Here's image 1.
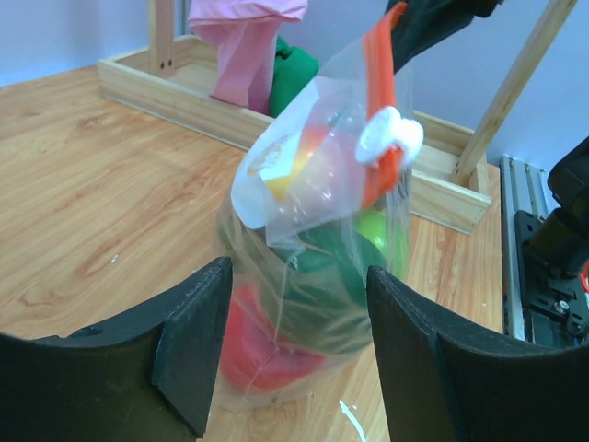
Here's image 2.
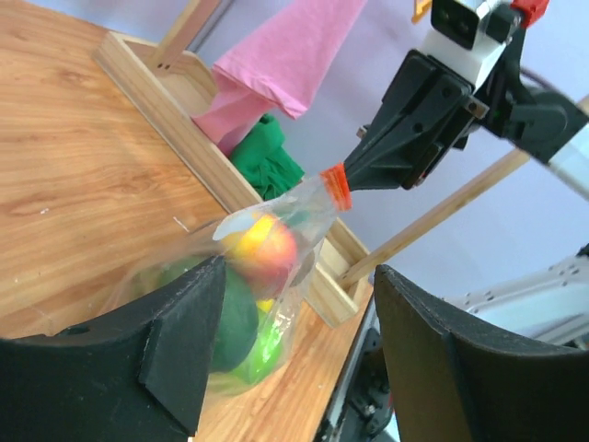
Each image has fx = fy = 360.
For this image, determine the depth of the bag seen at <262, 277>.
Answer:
about 25.5cm
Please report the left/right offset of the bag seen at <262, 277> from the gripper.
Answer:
2.7cm left
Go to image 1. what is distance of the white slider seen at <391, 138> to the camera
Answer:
about 8.6cm
